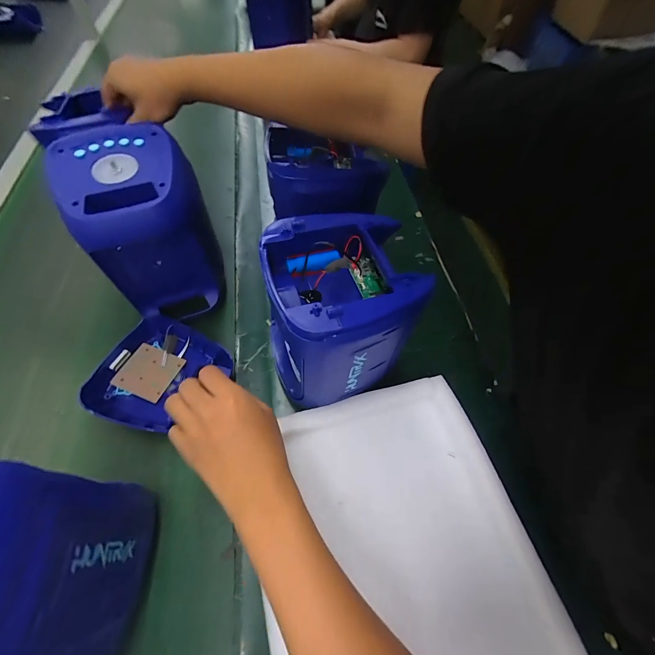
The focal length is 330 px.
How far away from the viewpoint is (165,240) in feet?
1.463

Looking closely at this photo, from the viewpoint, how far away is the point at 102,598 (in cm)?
28.7

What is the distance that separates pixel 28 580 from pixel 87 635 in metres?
0.098

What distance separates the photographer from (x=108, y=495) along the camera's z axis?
32.2 cm

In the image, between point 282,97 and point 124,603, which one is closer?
point 124,603

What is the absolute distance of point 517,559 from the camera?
0.371 m

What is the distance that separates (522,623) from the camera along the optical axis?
34.1 cm

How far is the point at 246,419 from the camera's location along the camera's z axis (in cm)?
30.5

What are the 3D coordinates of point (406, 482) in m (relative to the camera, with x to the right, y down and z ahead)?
(0.101, 0.199, 0.419)

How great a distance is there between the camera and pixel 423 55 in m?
0.872

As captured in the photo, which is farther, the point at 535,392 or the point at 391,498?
the point at 535,392

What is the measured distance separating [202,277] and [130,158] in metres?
0.186

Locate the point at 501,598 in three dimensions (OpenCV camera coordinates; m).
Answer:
(0.191, 0.297, 0.357)

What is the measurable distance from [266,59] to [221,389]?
1.155ft

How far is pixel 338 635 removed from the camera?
248 millimetres

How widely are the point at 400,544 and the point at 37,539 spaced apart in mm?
349

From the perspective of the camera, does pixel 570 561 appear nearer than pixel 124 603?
No

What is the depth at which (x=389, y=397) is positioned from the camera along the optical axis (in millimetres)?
450

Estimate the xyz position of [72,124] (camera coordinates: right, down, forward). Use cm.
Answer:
(-37.7, -29.9, 48.1)

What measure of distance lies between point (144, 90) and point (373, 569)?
0.654m

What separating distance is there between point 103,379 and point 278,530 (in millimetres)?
371
